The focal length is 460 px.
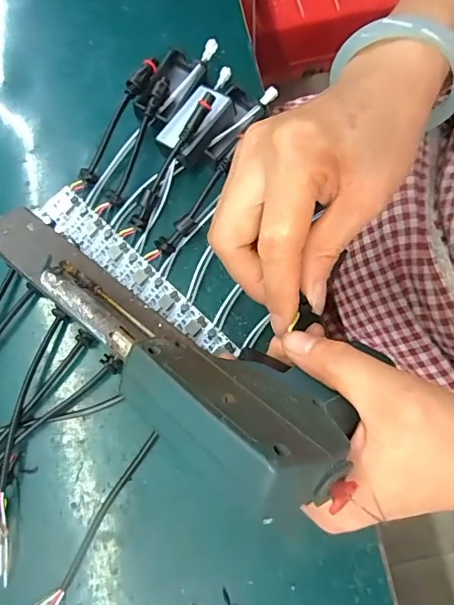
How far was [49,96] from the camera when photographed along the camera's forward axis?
0.326 metres

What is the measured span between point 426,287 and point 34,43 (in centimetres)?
34.0

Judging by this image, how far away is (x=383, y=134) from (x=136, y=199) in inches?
6.42

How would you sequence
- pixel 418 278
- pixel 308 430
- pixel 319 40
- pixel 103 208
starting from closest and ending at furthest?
1. pixel 308 430
2. pixel 103 208
3. pixel 418 278
4. pixel 319 40

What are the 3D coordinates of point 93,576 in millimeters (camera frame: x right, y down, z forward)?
(-81, 164, 268)

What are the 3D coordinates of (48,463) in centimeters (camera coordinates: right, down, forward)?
(-11.3, 10.2, 27.9)

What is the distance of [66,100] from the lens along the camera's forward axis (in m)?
0.327

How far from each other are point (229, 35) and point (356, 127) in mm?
185

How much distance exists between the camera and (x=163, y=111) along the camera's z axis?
1.042 ft

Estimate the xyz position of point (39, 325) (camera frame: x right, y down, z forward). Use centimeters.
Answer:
(-12.6, 1.5, 29.5)

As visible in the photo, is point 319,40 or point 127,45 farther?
point 319,40

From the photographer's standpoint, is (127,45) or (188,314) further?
(127,45)

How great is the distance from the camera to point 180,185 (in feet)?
1.047

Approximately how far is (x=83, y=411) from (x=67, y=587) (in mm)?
103

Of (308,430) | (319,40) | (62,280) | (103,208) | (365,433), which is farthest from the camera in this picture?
(319,40)

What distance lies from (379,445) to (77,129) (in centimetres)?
28.0

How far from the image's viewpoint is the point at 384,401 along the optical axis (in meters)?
0.194

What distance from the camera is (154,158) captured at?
0.329 meters

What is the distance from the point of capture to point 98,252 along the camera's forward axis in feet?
1.002

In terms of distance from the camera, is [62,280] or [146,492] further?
[146,492]

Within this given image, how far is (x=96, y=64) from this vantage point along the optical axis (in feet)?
1.095

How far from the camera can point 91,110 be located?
1.073 feet

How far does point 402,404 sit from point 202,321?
14.1cm
